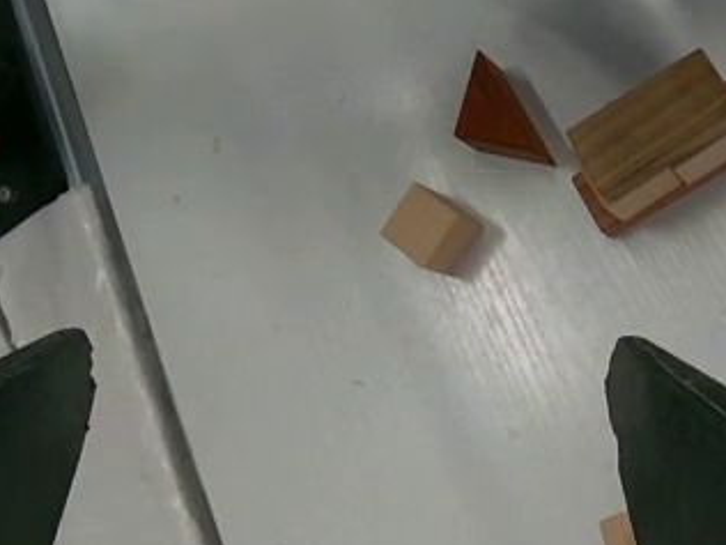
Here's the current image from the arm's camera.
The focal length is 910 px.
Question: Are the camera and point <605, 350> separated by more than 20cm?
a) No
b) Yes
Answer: b

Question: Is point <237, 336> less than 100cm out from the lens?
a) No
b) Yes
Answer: b

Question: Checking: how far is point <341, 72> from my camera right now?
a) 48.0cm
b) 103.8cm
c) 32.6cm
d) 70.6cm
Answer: a

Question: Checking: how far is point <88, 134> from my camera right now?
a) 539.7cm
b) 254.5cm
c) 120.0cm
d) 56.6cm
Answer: d

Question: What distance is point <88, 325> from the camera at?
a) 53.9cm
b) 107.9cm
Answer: a

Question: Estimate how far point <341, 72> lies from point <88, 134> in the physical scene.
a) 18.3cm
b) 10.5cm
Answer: a

